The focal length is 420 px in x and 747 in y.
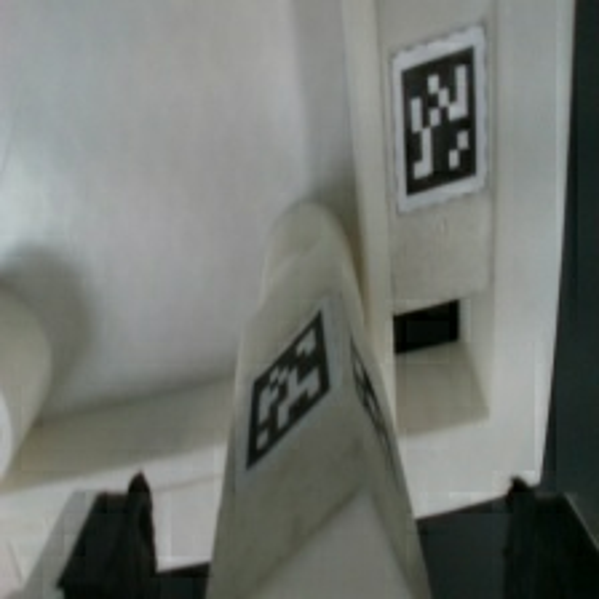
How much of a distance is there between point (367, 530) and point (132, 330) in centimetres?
11.9

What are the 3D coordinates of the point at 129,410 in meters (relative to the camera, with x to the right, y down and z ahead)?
(-0.067, 0.025, 0.163)

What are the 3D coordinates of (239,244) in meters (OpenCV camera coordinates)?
(-0.023, -0.010, 0.152)

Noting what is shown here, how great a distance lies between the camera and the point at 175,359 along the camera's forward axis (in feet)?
0.530

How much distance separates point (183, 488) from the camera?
0.476 feet

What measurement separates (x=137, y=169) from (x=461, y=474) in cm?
12.6

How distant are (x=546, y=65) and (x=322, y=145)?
6.7 cm

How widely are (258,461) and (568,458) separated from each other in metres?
0.158

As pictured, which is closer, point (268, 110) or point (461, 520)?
point (268, 110)

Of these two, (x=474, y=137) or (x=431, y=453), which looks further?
(x=431, y=453)

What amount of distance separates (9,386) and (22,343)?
0.012m

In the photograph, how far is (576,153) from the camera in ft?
0.493

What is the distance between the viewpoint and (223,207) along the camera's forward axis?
148mm

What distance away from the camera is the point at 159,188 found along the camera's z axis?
14.6 centimetres

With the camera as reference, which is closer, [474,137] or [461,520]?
[474,137]

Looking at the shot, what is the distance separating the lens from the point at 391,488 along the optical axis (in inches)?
3.25

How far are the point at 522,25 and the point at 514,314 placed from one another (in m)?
0.049

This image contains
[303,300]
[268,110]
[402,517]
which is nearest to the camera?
[402,517]

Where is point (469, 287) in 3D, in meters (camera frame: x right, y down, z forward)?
(0.051, -0.001, 0.130)

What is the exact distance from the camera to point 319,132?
14.4 centimetres

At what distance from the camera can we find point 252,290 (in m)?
0.156

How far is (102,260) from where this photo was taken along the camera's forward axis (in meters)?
0.152

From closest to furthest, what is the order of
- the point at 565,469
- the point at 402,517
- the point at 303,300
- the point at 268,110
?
the point at 402,517 < the point at 303,300 < the point at 268,110 < the point at 565,469
